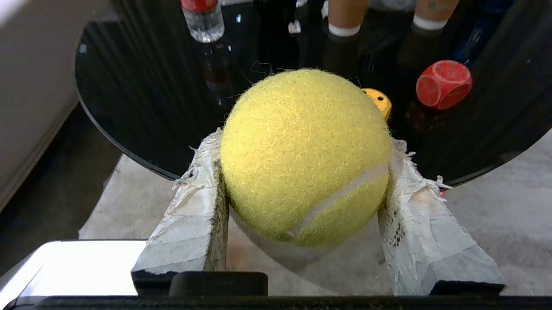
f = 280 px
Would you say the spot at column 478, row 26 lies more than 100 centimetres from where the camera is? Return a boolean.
False
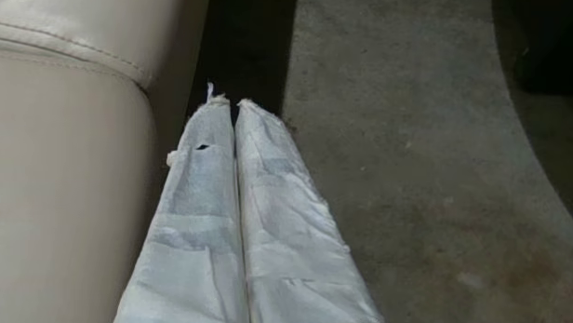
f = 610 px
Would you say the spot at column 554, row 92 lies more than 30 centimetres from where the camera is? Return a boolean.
True
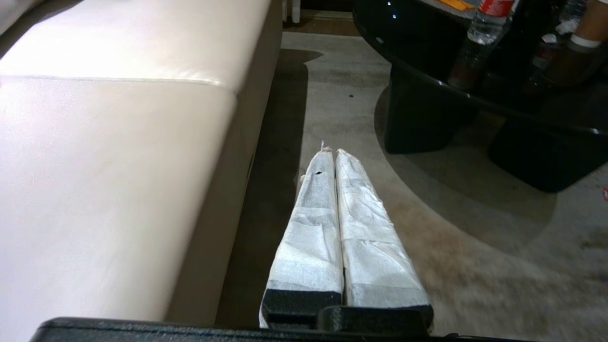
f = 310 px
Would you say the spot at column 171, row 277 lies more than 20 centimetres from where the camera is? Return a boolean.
True
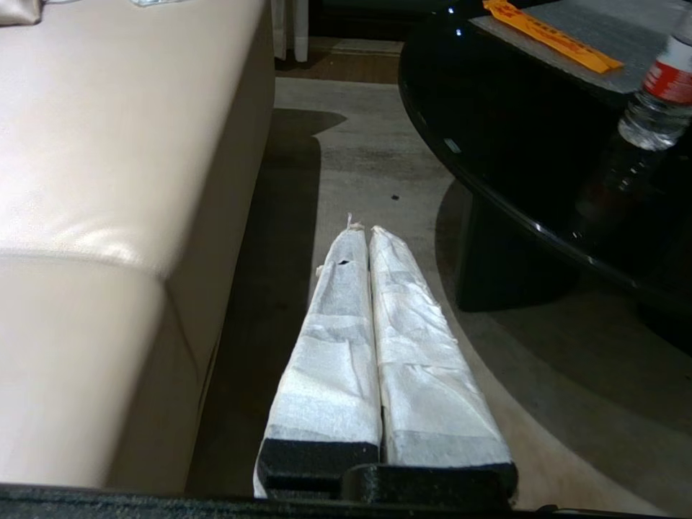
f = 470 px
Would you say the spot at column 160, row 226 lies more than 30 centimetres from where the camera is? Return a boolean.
True
